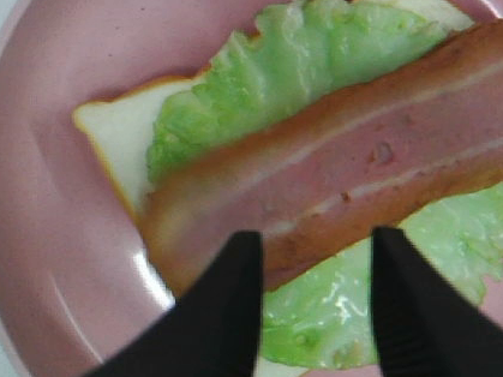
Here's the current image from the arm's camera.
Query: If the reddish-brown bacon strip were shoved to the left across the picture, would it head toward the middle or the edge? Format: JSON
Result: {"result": "the middle"}
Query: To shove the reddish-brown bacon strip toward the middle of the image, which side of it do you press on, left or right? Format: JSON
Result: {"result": "right"}
